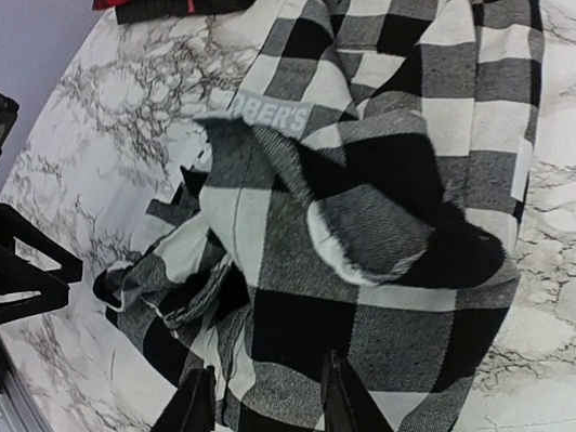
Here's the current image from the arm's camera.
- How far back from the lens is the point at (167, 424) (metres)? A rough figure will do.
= 0.06
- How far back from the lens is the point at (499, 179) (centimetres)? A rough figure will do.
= 18
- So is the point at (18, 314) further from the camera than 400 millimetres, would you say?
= No
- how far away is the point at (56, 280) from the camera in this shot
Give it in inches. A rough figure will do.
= 7
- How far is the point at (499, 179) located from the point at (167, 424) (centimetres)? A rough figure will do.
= 19
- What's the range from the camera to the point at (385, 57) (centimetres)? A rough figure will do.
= 25
